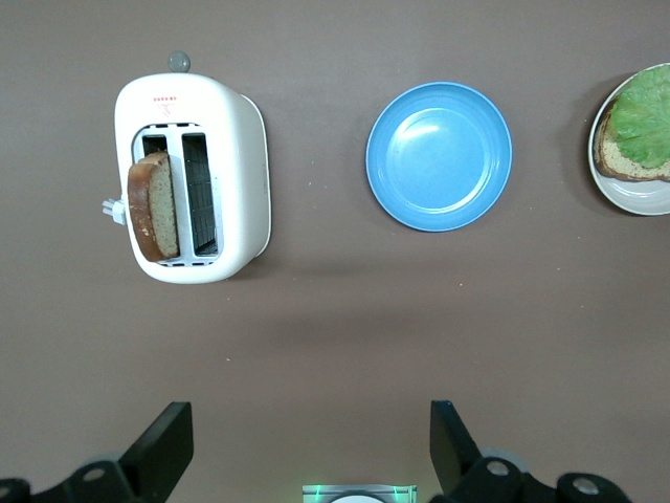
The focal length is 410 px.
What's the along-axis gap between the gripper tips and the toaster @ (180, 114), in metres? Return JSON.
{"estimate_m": 0.259}

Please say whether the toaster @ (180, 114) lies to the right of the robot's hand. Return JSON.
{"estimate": false}

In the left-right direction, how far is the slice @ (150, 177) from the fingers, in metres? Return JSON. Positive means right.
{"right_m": -0.166}

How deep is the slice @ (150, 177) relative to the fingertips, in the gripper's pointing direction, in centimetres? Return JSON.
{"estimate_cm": 22.5}

